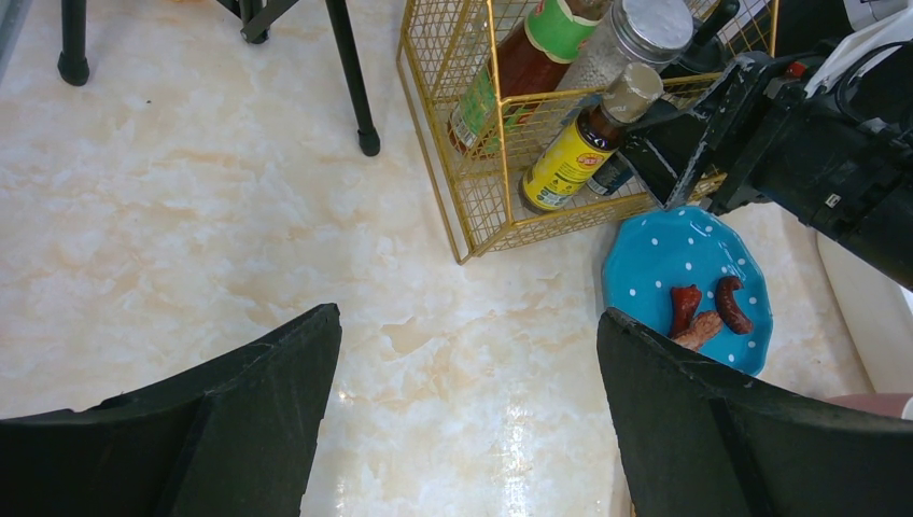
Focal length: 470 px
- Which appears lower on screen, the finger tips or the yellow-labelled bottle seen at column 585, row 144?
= the finger tips
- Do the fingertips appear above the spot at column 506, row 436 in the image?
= yes
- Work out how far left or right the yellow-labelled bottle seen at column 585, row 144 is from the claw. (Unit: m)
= right 0.083
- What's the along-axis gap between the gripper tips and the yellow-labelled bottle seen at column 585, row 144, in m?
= 0.185
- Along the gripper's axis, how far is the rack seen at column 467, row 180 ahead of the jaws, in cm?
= 25.6
